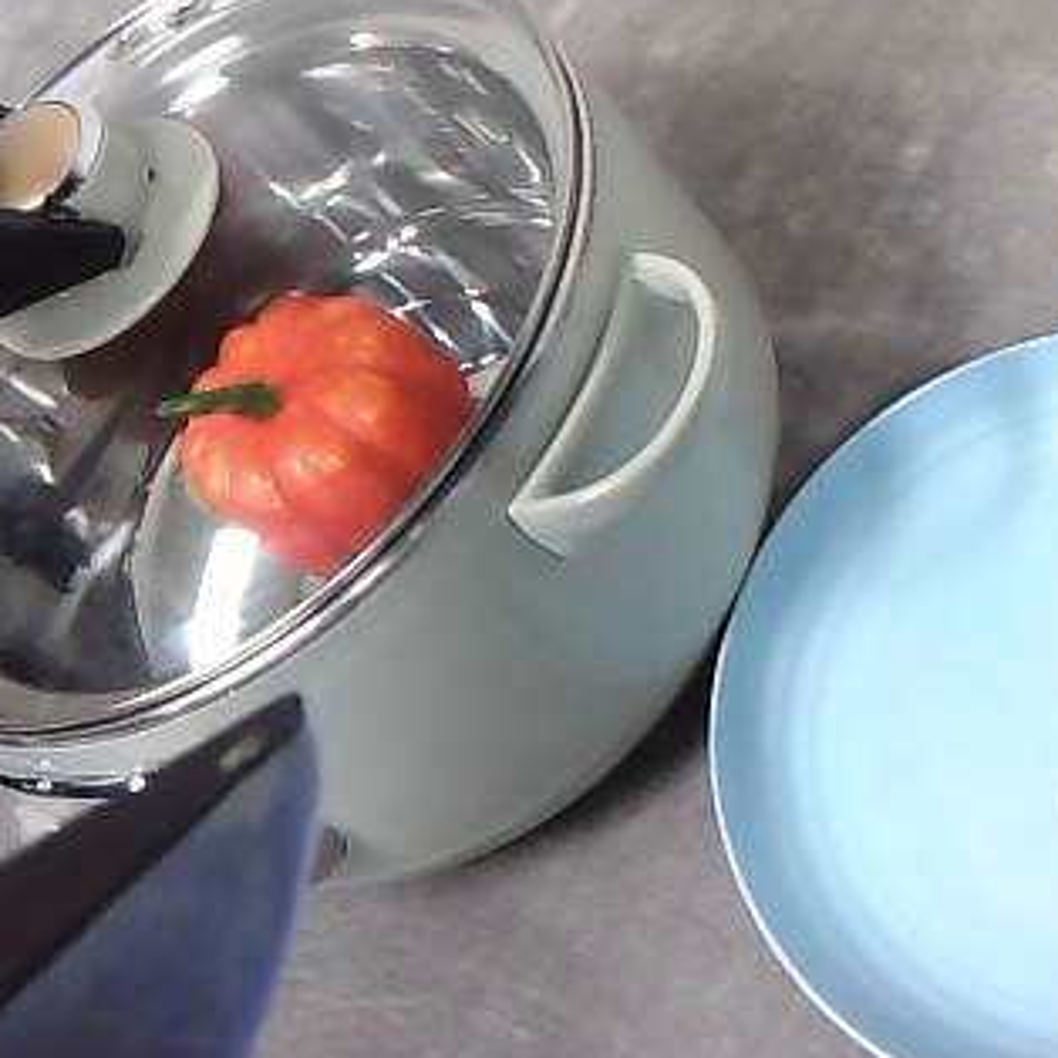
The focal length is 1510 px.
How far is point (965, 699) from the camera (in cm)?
39.7
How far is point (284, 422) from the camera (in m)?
0.414
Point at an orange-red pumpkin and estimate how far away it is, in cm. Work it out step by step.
Pixel: (321, 422)
Endpoints: (238, 524), (396, 318)
Apparent span = sqrt((396 - 238)^2 + (524 - 318)^2) = 260 px
Actual span ≈ 7.1 cm
Distance = focal length * actual span / apparent span = 1510 * 7.1 / 260 = 41.2 cm
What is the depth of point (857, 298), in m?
0.482
